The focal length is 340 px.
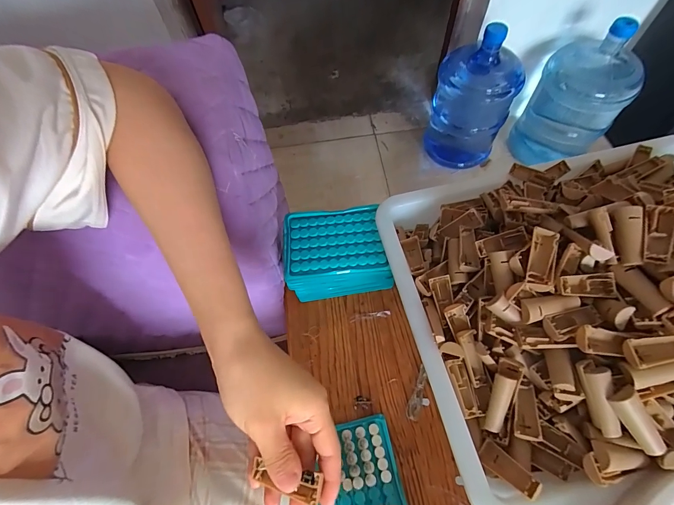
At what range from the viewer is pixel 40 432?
22.4cm

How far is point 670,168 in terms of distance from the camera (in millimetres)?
374

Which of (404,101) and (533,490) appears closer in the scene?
(533,490)

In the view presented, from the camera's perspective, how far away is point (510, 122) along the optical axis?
121.7cm

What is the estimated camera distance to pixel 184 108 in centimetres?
30.0

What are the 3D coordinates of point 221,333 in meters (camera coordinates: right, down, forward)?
(-0.077, 0.055, 0.227)

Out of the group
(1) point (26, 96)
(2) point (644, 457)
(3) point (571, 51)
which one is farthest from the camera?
(3) point (571, 51)

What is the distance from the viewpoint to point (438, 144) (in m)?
1.256

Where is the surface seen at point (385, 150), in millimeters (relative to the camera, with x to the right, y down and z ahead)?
(181, -376, 1252)

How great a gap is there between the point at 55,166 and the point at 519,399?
41.1 cm

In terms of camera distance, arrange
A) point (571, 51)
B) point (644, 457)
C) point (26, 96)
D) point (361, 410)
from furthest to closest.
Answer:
point (571, 51), point (361, 410), point (644, 457), point (26, 96)

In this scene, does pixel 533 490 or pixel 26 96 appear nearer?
pixel 26 96

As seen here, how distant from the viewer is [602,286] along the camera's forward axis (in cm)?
29.4

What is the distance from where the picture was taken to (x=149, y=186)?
0.266m

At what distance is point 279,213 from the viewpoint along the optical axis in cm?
47.2

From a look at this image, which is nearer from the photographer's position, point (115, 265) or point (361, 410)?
point (115, 265)

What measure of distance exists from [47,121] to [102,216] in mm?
88

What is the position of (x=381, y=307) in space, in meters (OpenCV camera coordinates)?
(0.061, 0.075, 0.464)

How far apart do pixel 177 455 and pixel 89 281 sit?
0.686 feet

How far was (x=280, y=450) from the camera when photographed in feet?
0.715

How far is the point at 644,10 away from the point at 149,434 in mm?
1416

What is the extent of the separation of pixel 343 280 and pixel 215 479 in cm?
26.3

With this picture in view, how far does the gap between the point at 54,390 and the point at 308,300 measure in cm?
28.0
